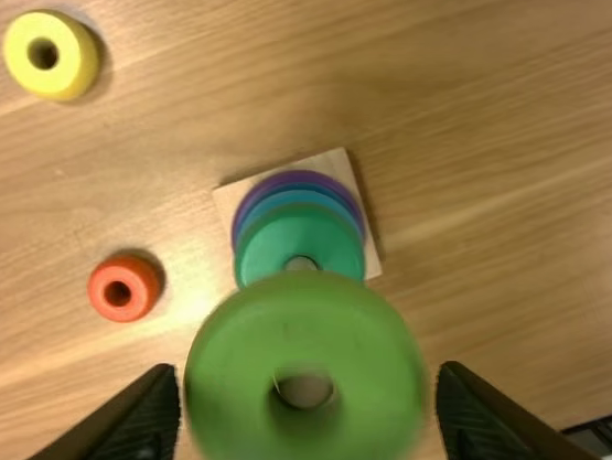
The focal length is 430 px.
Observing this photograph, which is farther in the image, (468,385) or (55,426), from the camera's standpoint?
(55,426)

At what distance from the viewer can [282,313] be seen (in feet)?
0.30

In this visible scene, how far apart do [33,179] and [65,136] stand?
3.6 centimetres

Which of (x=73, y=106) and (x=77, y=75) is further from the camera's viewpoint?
(x=73, y=106)

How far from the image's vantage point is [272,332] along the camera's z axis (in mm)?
92

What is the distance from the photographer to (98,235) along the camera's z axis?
28.2cm

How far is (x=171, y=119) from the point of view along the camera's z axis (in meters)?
0.27

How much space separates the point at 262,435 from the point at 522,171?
252mm

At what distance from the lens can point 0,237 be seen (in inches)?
11.00

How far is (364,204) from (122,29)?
0.18 m

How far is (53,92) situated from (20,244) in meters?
0.11

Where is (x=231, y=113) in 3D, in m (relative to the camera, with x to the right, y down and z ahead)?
(-0.046, -0.072, 0.267)

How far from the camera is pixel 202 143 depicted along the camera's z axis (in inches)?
10.66

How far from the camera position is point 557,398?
31.9cm

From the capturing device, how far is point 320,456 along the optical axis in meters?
0.10

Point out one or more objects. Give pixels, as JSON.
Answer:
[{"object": "orange ring", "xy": [106, 290]}, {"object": "light green ring", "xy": [240, 381]}, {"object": "dark green ring", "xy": [267, 246]}, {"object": "purple ring", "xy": [296, 177]}, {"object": "yellow ring", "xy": [22, 51]}, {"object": "peg", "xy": [301, 264]}]

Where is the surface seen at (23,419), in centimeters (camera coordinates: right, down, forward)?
(-20.7, 13.9, 30.9)

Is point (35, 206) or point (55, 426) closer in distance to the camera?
point (35, 206)
